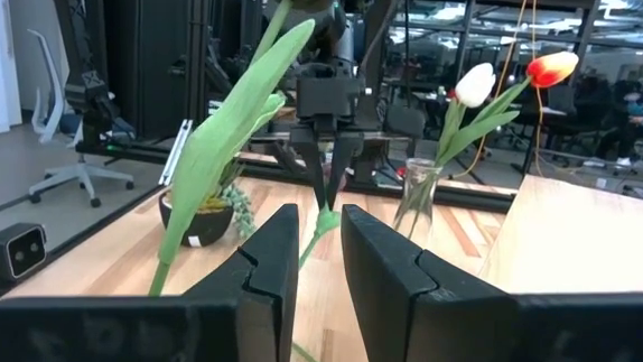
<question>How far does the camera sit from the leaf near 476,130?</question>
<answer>about 41.1 centimetres</answer>
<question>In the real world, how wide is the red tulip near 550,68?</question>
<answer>about 3.0 centimetres</answer>
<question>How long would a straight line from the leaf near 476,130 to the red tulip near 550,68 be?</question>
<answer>about 9.3 centimetres</answer>
